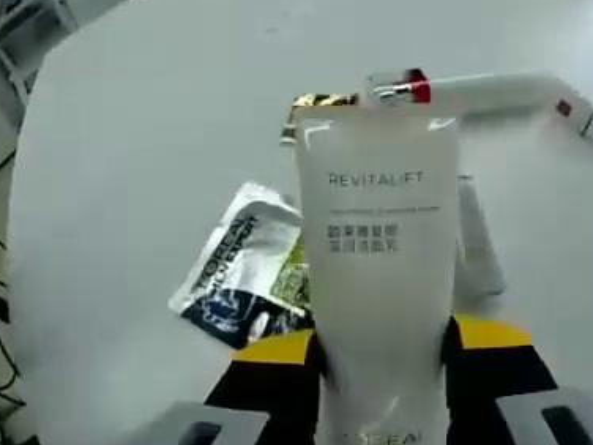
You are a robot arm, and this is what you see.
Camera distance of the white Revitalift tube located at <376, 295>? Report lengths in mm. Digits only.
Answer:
93
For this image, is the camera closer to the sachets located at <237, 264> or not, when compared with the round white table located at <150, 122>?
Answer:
Yes.
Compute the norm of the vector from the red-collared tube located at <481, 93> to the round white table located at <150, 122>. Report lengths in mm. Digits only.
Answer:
349
